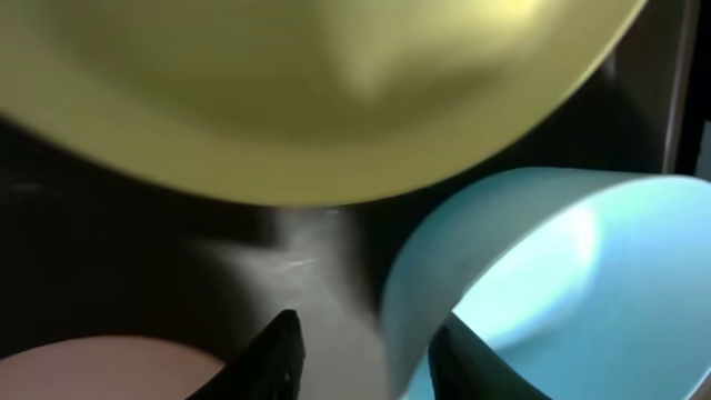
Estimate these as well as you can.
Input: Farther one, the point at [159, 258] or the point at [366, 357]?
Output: The point at [366, 357].
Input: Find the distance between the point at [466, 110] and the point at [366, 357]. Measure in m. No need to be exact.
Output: 0.10 meters.
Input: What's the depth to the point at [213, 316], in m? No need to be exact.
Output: 0.12 meters.
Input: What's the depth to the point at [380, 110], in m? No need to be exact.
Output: 0.10 meters.
